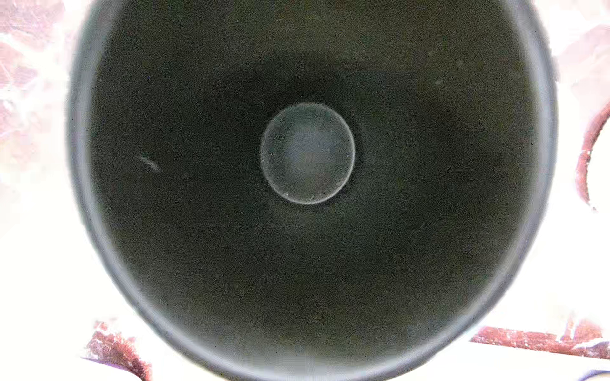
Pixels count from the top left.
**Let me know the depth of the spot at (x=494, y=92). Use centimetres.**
Somewhere near 4.8 cm.

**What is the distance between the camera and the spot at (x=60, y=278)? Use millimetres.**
Depth: 203 mm.

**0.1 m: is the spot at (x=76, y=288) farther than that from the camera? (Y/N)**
Y

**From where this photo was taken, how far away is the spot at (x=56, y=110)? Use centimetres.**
17.3 cm from the camera.

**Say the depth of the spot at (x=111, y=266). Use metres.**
Somewhere near 0.044 m.

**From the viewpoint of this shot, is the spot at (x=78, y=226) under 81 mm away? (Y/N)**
N

